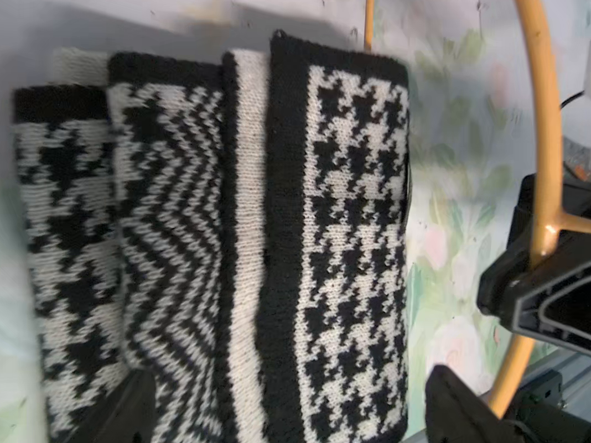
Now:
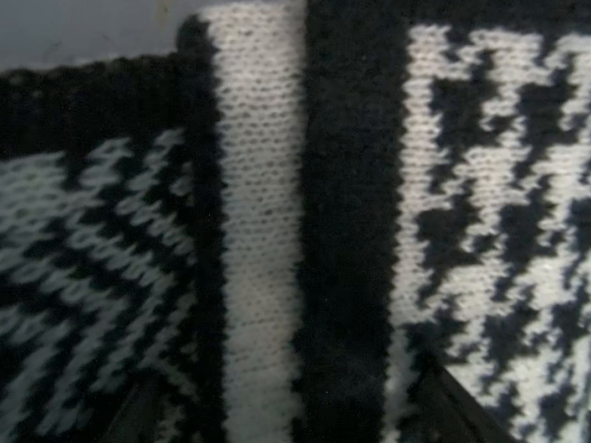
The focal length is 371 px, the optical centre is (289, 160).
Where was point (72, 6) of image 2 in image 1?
[177, 43]
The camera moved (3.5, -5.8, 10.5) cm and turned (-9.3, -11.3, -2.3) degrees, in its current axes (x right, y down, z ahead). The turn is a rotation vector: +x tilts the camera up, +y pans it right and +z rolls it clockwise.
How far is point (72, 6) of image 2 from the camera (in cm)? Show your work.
Same point in image 1: (177, 43)
Lens distortion: small, but non-square pixels can throw off triangulation
Estimated depth ≈ 9.1 cm
